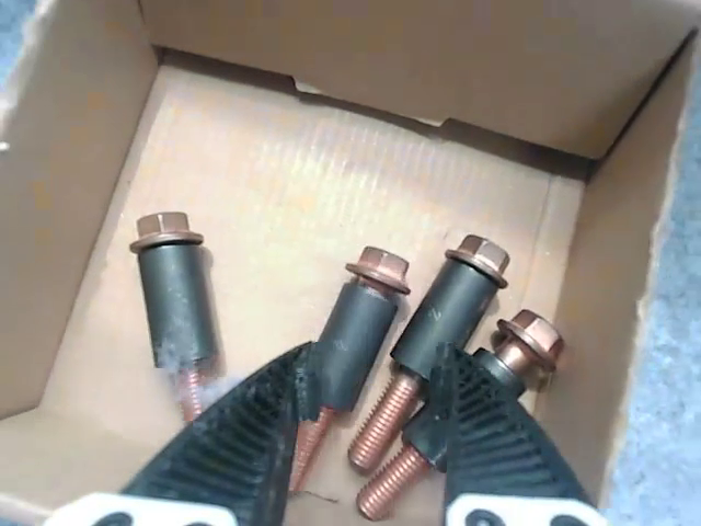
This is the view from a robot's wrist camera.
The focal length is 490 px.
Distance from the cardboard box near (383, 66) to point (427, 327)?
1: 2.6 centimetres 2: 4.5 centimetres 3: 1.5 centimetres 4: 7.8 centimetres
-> 4
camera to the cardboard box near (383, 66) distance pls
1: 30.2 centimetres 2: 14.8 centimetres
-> 2
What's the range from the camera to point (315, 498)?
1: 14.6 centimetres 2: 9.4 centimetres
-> 1
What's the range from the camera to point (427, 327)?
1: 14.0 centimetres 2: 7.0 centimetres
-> 1
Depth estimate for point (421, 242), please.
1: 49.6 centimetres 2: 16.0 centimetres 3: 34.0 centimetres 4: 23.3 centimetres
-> 2
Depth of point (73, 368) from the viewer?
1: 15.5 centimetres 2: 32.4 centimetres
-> 1
